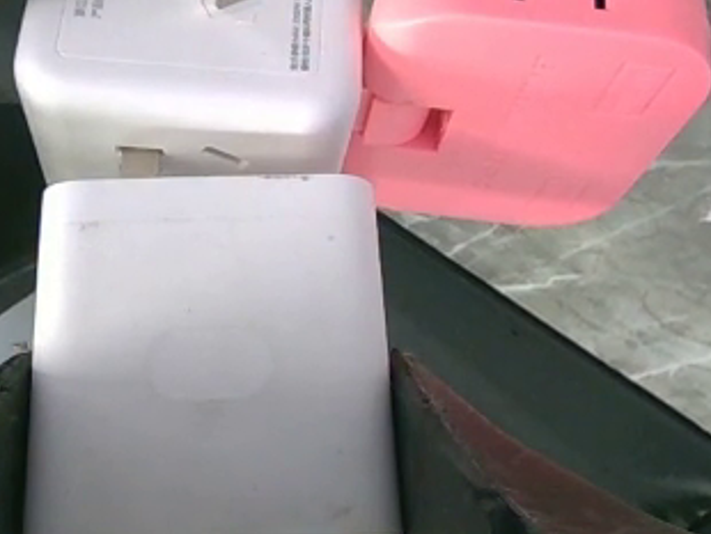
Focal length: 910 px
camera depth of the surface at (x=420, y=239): 33.4 centimetres
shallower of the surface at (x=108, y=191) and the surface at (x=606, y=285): the surface at (x=108, y=191)
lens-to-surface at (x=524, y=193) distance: 17.4 centimetres
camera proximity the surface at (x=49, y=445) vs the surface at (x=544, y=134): the surface at (x=49, y=445)
